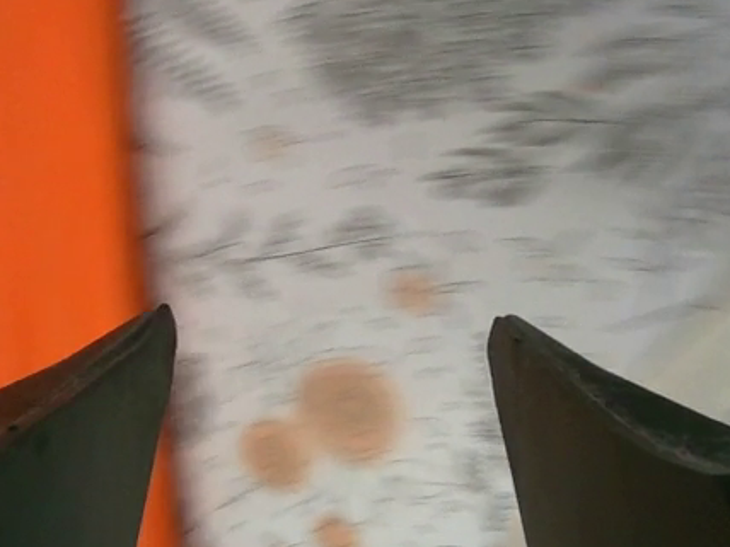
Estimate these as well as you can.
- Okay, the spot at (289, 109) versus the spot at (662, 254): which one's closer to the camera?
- The spot at (662, 254).
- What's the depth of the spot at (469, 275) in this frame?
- 199 millimeters.
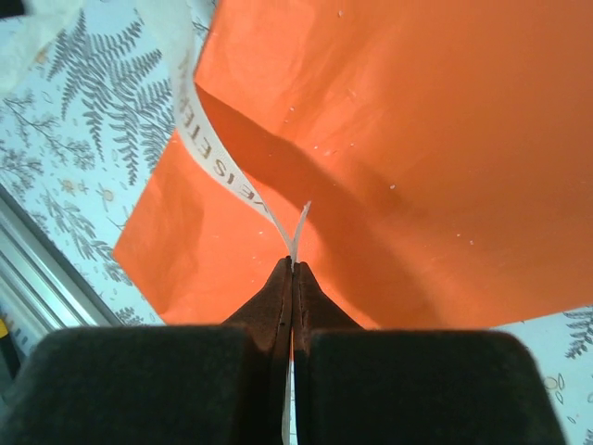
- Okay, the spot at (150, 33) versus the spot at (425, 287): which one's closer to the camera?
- The spot at (425, 287).
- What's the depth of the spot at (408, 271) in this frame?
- 174 millimeters.
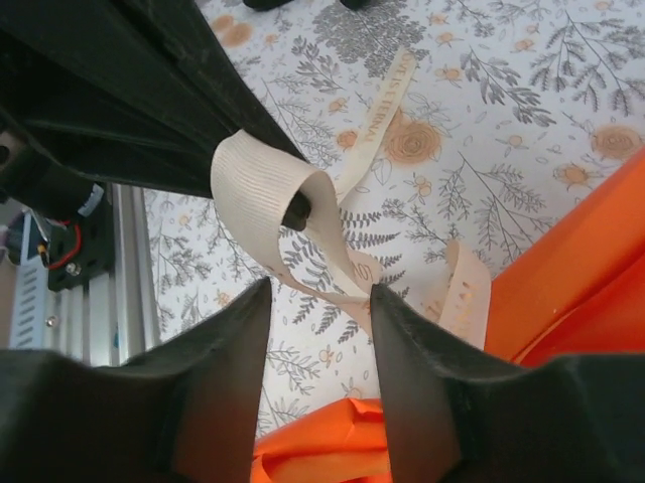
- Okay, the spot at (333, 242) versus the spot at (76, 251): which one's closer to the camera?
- The spot at (333, 242).
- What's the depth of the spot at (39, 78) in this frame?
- 102 millimeters.
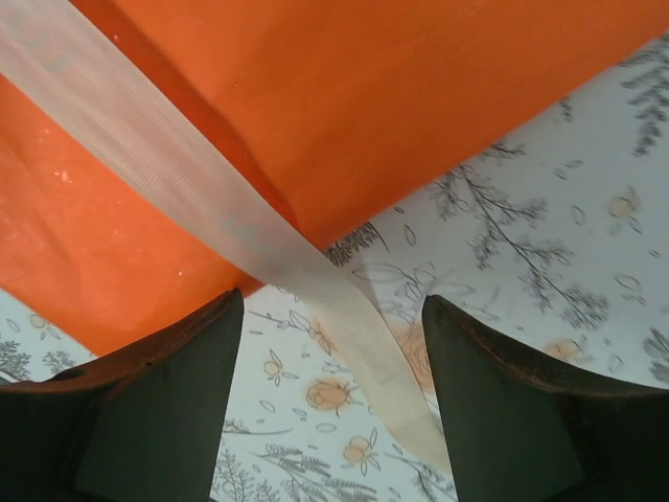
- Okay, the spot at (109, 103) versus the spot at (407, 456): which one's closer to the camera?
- The spot at (109, 103).
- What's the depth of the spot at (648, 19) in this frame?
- 115 millimeters.
